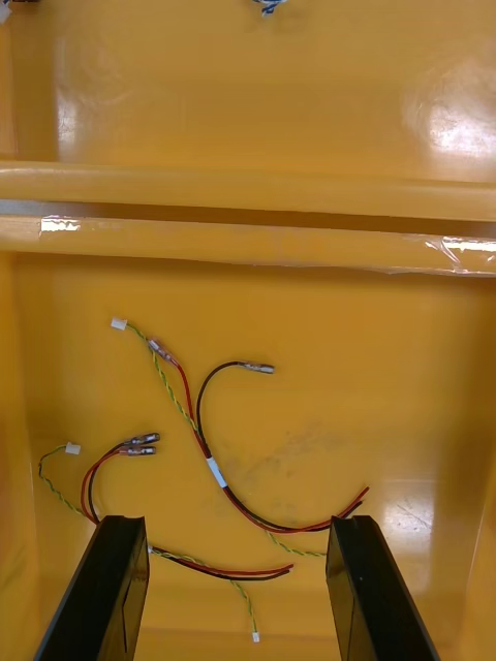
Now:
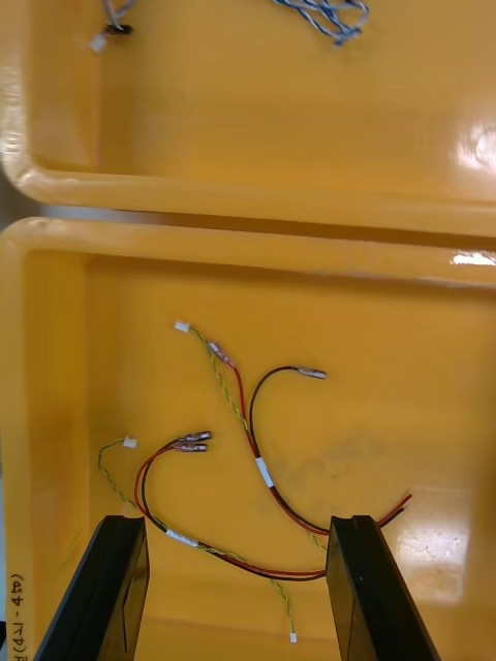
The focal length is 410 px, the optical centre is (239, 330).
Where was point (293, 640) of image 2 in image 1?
[256, 640]
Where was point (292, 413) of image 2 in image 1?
[242, 410]
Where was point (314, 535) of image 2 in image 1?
[272, 533]
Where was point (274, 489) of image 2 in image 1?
[227, 489]
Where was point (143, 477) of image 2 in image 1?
[89, 484]
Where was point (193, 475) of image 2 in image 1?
[142, 479]
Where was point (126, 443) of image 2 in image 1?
[69, 450]
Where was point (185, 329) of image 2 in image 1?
[123, 327]
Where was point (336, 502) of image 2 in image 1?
[292, 499]
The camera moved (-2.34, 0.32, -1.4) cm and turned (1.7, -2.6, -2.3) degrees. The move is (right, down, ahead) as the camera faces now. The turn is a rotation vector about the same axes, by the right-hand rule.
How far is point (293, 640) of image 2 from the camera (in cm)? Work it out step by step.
In image 1: (256, 640)
Lens distortion: too large to triangulate
Depth ≈ 29.5 cm
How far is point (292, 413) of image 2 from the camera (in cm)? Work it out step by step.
In image 1: (242, 410)
Lens distortion: small
Corrected for the turn = (242, 410) rotated by (-1.7, 2.6, 2.3) degrees = (257, 423)
Disparity in x = 257 − 292 = -35 px
Pixels from centre = 257 − 239 = 18 px
Depth = (focal length × move right − pixels from centre × move ahead) ÷ disparity = (410 × (-2.34) − 18 × (-1.4)) ÷ (-35) = (-959.4 − (-25.2)) ÷ (-35) = -934.2 ÷ (-35) = 26.7 cm
